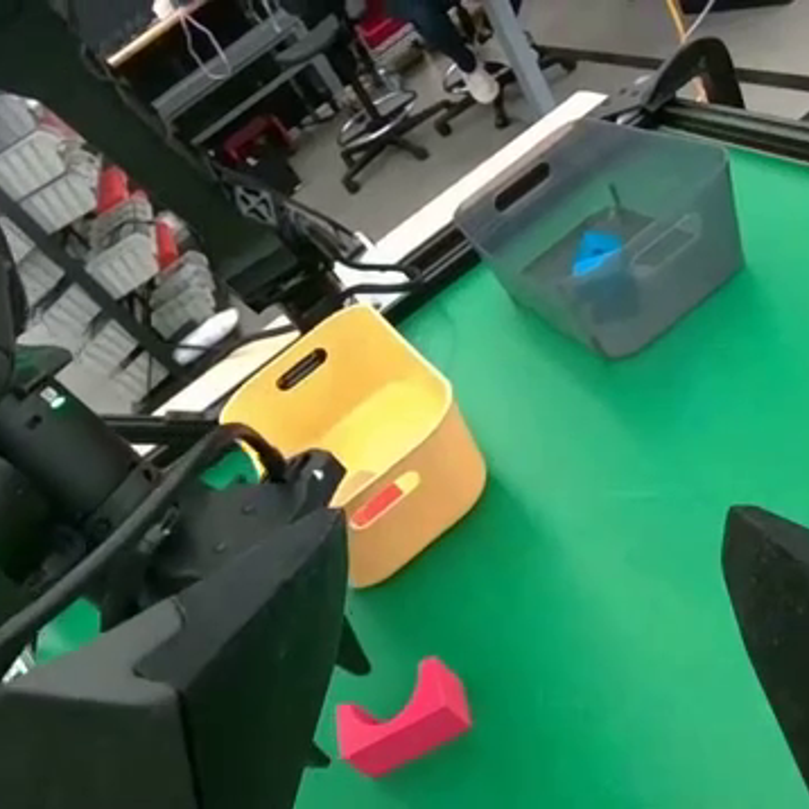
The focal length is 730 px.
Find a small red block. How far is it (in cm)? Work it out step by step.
Location: (380, 744)
Opposite edges: (340, 754), (462, 686)
Size in the image = √((462 − 340)² + (754 − 686)²) = 140 px
Real size ≈ 7.0 cm
Distance from the camera = focal length × real size / size in the image = 730 × 7.0 / 140 = 36.5 cm
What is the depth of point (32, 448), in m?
0.263
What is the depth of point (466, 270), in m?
0.663
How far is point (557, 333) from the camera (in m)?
0.541
